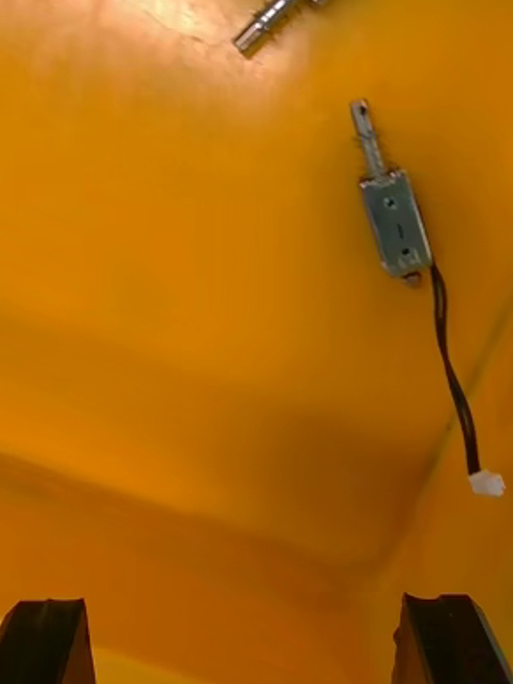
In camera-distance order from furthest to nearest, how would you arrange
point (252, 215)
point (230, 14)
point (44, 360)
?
point (44, 360) > point (252, 215) > point (230, 14)

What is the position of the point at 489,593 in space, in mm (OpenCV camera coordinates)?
(61, 66, 187)

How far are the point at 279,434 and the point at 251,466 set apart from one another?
0.052 ft

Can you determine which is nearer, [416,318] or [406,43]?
[406,43]

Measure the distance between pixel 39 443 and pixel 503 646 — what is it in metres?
0.160

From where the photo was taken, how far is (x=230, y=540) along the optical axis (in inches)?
10.08

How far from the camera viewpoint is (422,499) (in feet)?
0.810

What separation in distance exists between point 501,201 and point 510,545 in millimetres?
101

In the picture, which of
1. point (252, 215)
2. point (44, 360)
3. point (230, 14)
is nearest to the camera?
point (230, 14)

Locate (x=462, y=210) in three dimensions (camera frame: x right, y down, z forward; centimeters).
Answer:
(6.4, -4.1, 21.3)

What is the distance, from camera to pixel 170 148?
0.210 m

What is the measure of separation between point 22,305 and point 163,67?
0.297 ft

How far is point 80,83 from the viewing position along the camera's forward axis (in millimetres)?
204

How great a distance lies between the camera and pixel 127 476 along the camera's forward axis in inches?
9.88

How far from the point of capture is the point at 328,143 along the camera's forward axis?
8.16 inches

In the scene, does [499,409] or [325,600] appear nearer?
[499,409]

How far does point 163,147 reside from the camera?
0.210 meters

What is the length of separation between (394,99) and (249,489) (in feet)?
0.460

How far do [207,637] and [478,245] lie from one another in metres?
0.146

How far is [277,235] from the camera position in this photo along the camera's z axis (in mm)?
218

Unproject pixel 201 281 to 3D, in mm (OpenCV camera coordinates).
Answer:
(-18, -20, 224)

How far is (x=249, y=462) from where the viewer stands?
247mm
